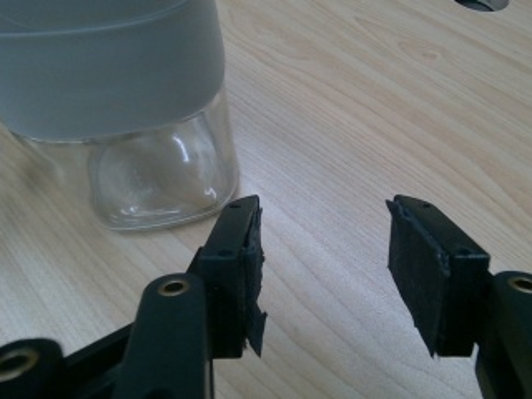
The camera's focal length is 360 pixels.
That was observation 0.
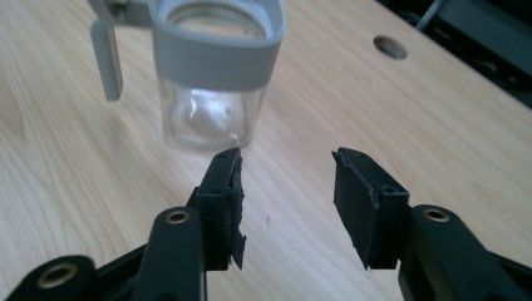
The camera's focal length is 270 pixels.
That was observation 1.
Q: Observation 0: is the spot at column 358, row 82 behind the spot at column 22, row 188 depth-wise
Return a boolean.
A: True
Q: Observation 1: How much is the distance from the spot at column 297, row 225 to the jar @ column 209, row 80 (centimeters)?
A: 12.2 cm
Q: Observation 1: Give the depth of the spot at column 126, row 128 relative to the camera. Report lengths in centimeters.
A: 21.3 cm
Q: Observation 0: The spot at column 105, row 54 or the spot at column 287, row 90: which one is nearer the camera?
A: The spot at column 105, row 54
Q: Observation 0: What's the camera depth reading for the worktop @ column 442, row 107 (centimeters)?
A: 21.4 cm
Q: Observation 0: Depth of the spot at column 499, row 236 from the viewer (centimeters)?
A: 16.9 cm
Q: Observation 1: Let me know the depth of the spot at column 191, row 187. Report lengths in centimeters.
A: 20.0 cm
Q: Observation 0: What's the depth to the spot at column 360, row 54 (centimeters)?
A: 24.0 cm
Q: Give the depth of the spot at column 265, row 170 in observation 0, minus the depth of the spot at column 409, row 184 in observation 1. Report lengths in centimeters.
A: -5.5 cm
